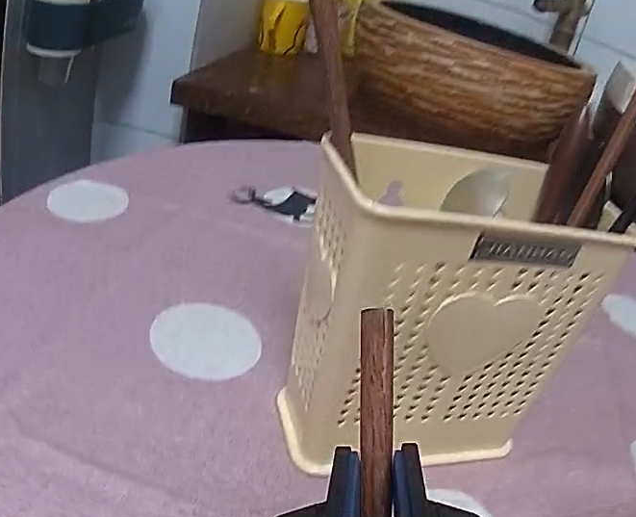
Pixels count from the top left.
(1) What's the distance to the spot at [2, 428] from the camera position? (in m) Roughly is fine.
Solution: 0.27 meters.
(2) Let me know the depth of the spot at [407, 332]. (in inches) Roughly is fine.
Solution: 9 inches.
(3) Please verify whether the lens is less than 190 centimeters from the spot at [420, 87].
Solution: Yep.
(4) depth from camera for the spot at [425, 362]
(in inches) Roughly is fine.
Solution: 10 inches.
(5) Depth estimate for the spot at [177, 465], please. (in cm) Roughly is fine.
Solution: 27 centimeters.
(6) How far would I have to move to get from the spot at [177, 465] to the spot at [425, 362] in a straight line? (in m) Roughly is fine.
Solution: 0.13 meters.
